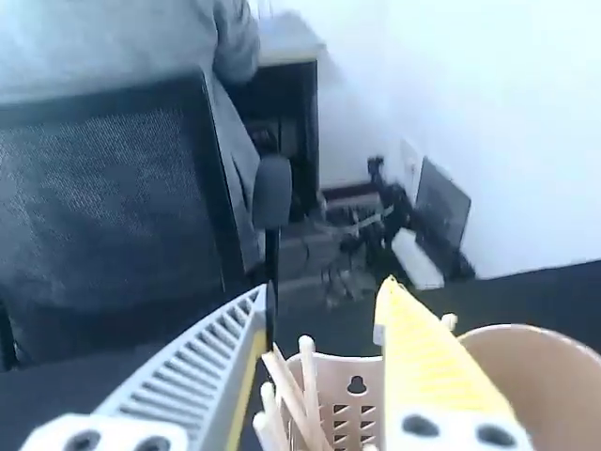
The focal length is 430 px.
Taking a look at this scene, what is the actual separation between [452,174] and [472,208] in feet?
0.358

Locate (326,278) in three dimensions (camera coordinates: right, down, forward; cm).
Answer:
(11.1, 17.8, 130.9)

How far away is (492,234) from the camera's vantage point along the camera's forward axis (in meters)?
1.006

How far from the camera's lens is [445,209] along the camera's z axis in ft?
3.891

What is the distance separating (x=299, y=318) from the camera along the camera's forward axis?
443 millimetres

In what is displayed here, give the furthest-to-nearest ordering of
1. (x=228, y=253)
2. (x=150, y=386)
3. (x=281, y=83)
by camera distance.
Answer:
(x=281, y=83), (x=228, y=253), (x=150, y=386)

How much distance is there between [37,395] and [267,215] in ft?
1.365

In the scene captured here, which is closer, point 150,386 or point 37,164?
point 150,386

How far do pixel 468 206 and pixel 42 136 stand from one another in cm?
94.8

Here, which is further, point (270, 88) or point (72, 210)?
point (270, 88)

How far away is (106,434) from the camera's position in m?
0.069

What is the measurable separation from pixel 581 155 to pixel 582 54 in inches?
6.35

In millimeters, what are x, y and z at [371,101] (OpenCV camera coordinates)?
(265, -390, 1393)

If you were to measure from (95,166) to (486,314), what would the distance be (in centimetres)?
44.9

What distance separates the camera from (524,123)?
834 mm

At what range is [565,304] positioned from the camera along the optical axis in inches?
17.16

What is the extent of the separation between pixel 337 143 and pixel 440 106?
439mm

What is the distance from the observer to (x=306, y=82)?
1.346m

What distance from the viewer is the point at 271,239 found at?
30.64 inches

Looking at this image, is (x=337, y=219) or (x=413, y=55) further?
(x=337, y=219)

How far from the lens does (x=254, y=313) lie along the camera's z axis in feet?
0.368

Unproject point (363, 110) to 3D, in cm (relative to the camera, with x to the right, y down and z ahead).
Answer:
(24.4, -36.5, 141.3)

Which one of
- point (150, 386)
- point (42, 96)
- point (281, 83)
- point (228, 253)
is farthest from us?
point (281, 83)
